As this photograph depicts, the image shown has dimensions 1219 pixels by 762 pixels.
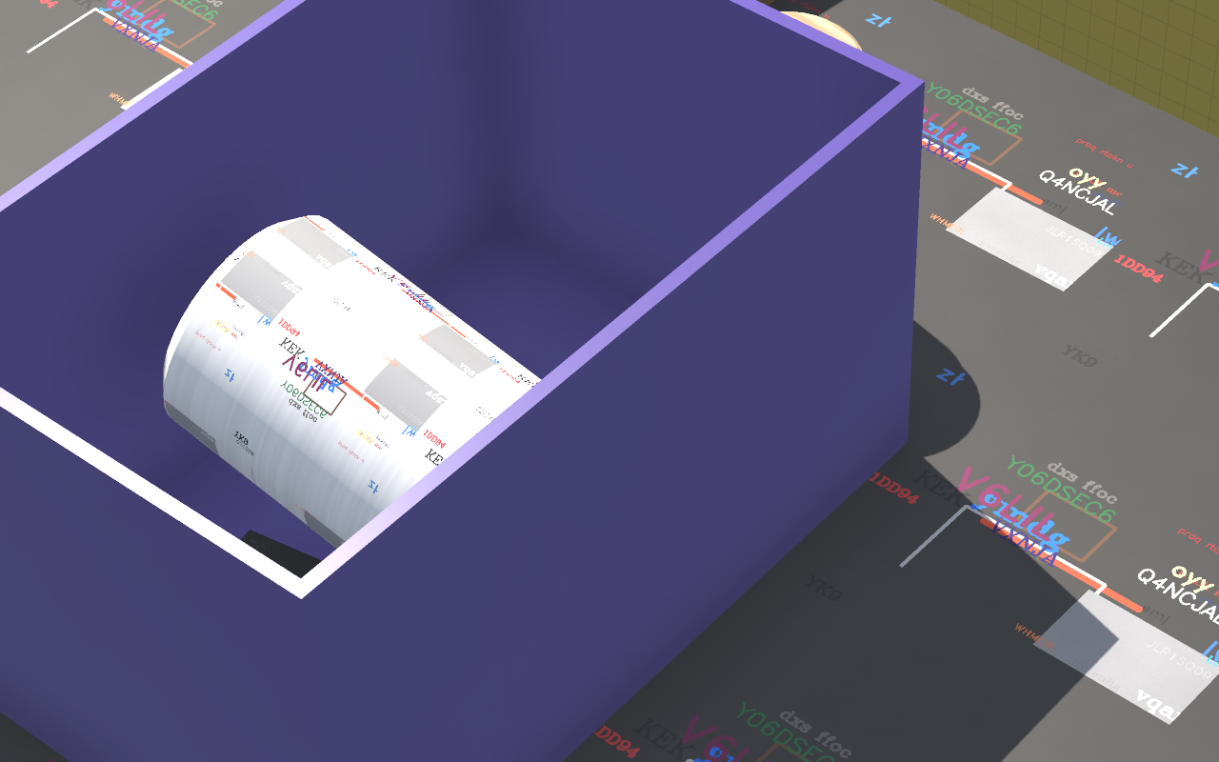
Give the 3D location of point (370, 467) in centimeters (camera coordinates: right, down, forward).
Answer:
(-7.8, 2.8, 109.2)

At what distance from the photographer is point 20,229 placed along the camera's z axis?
109.8cm

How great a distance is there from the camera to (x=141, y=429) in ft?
3.933

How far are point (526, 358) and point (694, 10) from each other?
0.555 feet

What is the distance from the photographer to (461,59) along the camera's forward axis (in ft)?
4.113

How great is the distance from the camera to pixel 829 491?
3.955 feet

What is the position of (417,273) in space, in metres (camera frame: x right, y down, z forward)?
(-0.074, -0.041, 1.295)

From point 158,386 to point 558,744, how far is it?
0.654 ft

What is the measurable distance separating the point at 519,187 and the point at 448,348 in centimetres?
20.6

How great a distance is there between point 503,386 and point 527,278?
207 mm

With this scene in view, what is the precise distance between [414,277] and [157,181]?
17.2 cm

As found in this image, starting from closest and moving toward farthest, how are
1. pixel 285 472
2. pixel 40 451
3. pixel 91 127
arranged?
pixel 40 451
pixel 285 472
pixel 91 127

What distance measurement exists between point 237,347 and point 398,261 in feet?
0.589

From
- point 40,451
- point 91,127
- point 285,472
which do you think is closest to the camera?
point 40,451

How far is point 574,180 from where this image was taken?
127.7 centimetres

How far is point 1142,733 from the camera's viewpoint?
113.6 centimetres

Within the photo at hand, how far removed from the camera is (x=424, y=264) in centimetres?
129.5

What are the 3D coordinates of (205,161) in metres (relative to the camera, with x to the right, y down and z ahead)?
(-0.139, -0.076, 1.159)

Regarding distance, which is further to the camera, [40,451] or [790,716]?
[790,716]

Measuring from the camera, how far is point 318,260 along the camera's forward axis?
1122 millimetres

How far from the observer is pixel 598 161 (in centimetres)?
126.0

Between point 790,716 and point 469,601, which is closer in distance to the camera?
point 469,601
